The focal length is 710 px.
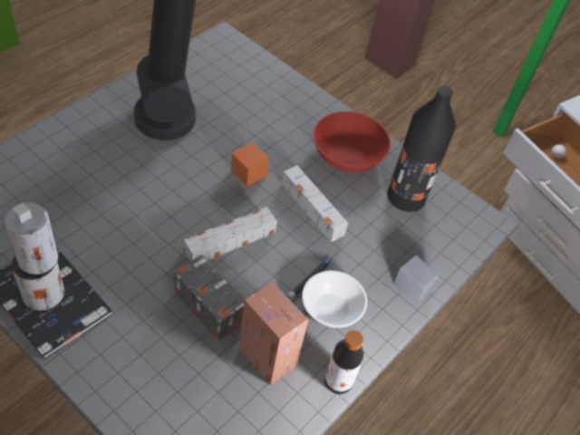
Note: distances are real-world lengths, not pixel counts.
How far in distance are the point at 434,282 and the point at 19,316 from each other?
0.78 metres

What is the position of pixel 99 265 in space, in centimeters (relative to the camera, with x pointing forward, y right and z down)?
(138.9, -37.1, 9.4)

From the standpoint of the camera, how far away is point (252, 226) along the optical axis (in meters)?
1.44

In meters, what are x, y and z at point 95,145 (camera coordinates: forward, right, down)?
(1.582, -0.431, -0.160)

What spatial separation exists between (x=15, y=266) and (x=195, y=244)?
334 millimetres

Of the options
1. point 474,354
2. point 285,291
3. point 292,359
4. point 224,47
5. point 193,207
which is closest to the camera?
point 292,359

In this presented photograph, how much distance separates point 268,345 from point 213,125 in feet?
2.13

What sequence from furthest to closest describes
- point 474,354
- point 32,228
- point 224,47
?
1. point 474,354
2. point 224,47
3. point 32,228

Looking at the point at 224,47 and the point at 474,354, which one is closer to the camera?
the point at 224,47

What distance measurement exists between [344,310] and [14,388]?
4.090 ft

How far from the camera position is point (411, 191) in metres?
1.51

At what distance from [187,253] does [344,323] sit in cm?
34.0

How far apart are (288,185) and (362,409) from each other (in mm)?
977

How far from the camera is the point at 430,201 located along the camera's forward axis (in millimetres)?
1587

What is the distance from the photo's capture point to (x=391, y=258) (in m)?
1.48

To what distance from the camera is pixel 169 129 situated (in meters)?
1.59

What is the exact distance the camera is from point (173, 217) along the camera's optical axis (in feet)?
4.86

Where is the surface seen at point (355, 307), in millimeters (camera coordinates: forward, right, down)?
(1377, 127, 174)

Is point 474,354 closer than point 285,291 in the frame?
No

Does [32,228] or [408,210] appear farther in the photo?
[408,210]

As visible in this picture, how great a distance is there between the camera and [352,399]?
1.28 m

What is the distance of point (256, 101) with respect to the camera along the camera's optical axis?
172.6 centimetres

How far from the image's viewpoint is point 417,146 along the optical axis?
1.42 meters
